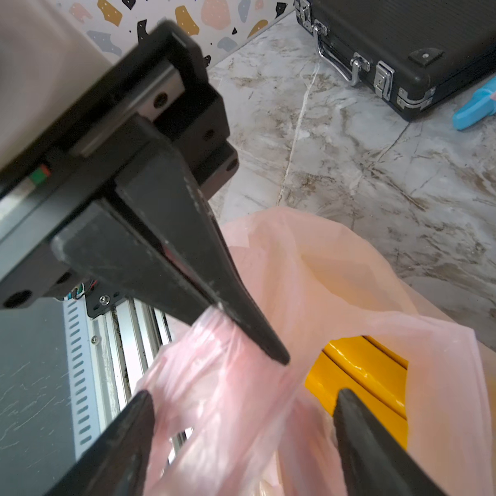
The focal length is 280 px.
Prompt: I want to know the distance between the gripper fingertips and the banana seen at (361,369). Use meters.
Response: 0.185 m

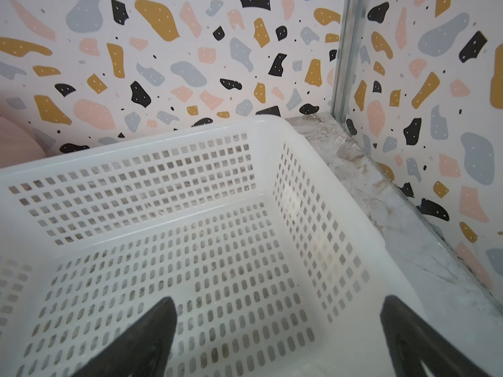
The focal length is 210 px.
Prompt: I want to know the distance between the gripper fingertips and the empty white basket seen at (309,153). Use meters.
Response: 0.143 m

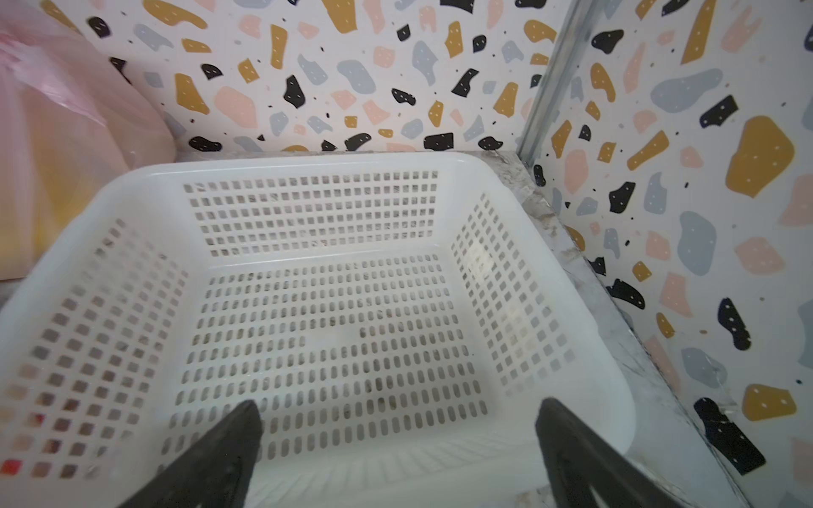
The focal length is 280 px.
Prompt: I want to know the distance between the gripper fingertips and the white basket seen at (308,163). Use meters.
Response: 0.240 m

